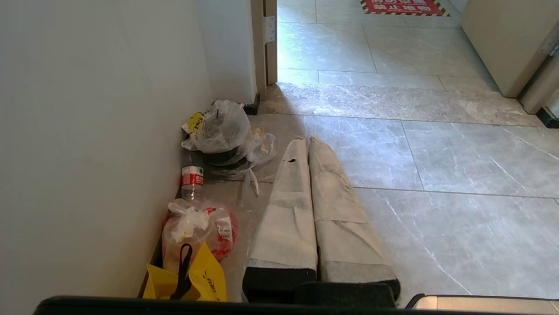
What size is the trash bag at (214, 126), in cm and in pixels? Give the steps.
Physical span ≈ 21.2 cm
Endpoints: (182, 126), (250, 126)
Span in pixels = 250 - 182 = 68 px
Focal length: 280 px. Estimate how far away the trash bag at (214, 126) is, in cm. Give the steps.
Depth = focal length * physical span / span in pixels = 280 * 21.2 / 68 = 87.3 cm
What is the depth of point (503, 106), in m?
1.259
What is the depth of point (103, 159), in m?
0.524
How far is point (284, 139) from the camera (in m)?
1.110
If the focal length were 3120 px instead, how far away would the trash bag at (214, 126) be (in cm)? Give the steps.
Depth = focal length * physical span / span in pixels = 3120 * 21.2 / 68 = 972.7 cm
